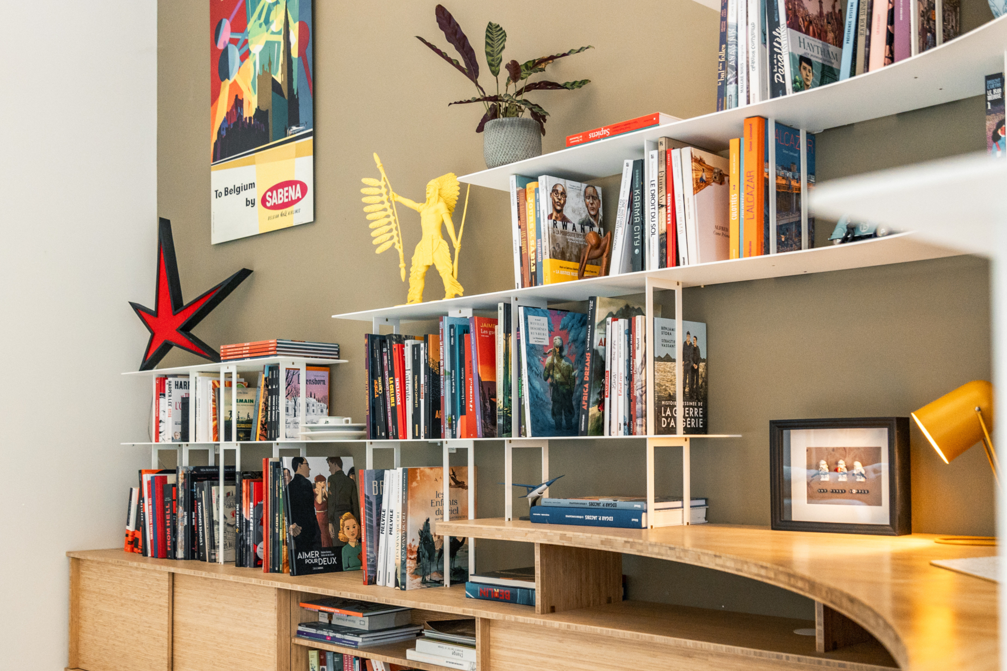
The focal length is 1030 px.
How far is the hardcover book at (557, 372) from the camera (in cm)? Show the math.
Edge pixels: (552, 309), (552, 436)
True size ≈ 31.9 cm
Size in pixels = 436 - 309 = 127 px
Distance from the camera = focal length · true size / size in pixels = 1030 · 31.9 / 127 = 258.7 cm
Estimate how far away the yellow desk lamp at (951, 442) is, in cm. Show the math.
Edge pixels: (967, 382), (969, 535)
True size ≈ 26.8 cm
Size in pixels = √((969 - 967)² + (535 - 382)²) = 153 px
Distance from the camera = focal length · true size / size in pixels = 1030 · 26.8 / 153 = 180.4 cm
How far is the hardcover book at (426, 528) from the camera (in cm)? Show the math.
Edge pixels: (436, 466), (436, 586)
True size ≈ 33.5 cm
Size in pixels = 586 - 466 = 120 px
Distance from the camera = focal length · true size / size in pixels = 1030 · 33.5 / 120 = 287.5 cm
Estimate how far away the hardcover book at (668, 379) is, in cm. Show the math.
Edge pixels: (672, 319), (671, 434)
True size ≈ 27.3 cm
Size in pixels = √((672 - 671)² + (434 - 319)²) = 115 px
Distance from the camera = focal length · true size / size in pixels = 1030 · 27.3 / 115 = 244.5 cm
